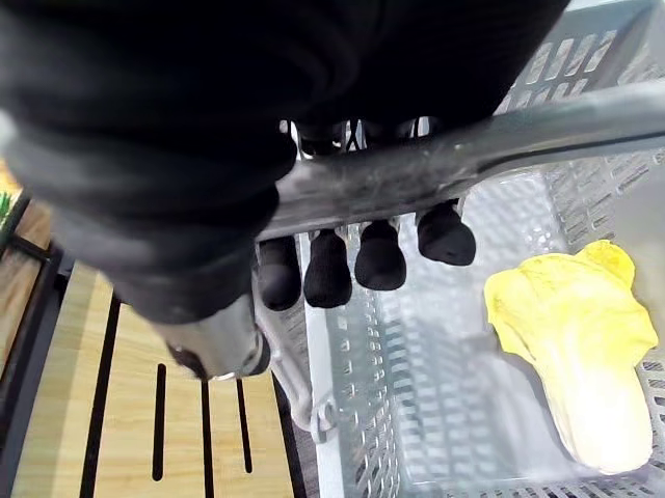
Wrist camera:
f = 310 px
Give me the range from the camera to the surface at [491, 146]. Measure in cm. Roughly 8.3 centimeters.
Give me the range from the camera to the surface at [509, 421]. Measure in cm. Roughly 30.3 centimeters.
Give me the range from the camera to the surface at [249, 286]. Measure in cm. Roughly 7.4 centimeters.
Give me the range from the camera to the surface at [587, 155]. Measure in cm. Roughly 8.5 centimeters.
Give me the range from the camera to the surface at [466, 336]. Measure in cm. Roughly 33.5 centimeters.
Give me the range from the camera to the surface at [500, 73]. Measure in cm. Roughly 6.9 centimeters.
